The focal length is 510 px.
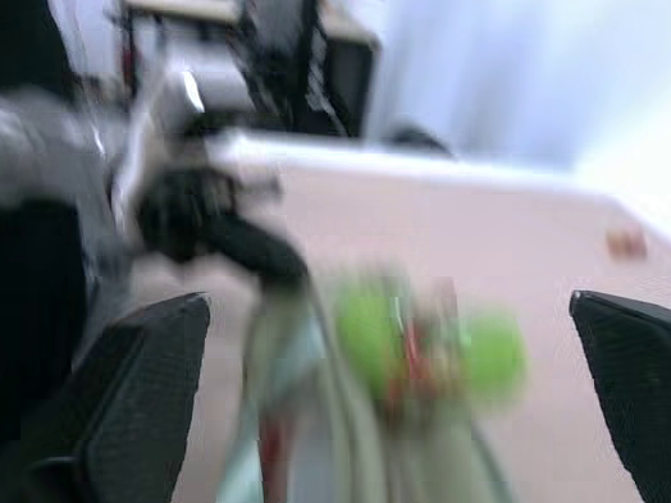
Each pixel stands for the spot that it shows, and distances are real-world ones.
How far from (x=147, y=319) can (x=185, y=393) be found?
17 mm

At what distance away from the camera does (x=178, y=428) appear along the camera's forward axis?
0.08m

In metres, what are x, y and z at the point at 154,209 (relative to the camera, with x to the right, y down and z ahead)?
(-0.094, -0.022, 0.262)

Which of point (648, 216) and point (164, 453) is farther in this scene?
point (648, 216)

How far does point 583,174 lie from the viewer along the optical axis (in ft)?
2.97

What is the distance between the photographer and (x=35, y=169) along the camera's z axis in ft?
1.00

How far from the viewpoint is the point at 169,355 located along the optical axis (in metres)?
0.08

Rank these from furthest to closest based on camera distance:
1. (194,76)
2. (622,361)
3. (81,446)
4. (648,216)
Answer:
(648,216), (194,76), (622,361), (81,446)

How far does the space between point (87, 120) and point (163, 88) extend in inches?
4.40

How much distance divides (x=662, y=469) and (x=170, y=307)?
8.2 cm

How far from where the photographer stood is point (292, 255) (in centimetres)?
26.5

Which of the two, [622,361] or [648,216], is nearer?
[622,361]

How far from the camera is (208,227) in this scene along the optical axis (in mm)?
261

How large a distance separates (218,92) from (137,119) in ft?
0.16

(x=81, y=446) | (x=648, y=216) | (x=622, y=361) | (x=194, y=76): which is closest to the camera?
(x=81, y=446)

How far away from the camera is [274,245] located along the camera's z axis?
264 mm

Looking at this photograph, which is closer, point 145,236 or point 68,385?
point 68,385

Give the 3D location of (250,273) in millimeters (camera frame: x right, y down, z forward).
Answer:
(-44, 11, 260)

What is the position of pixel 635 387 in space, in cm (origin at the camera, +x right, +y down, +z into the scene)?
(4.8, 2.2, 8.0)

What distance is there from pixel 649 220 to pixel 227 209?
73.7cm

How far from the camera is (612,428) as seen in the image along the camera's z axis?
0.09 m

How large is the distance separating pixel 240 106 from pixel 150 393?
0.669 feet

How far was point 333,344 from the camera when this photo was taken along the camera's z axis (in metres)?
0.22
